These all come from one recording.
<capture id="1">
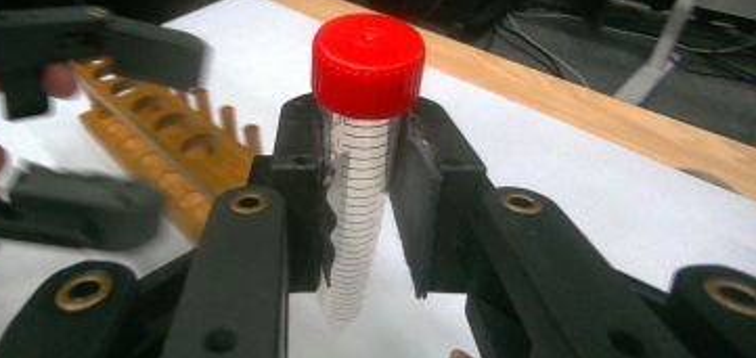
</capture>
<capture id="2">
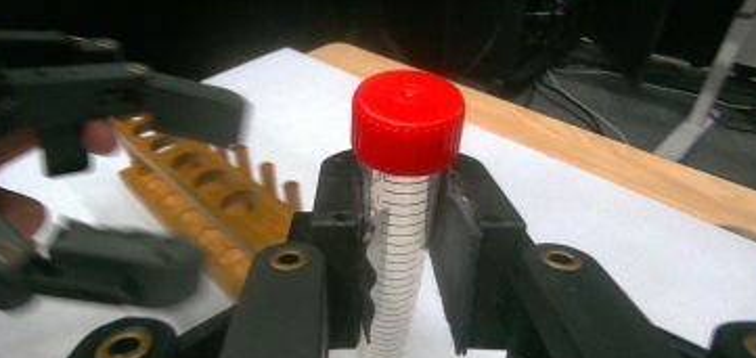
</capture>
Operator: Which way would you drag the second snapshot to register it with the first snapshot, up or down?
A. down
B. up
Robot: B
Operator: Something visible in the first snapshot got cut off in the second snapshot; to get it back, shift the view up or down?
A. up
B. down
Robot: B
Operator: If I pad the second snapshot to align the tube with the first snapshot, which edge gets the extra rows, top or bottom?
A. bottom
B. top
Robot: A
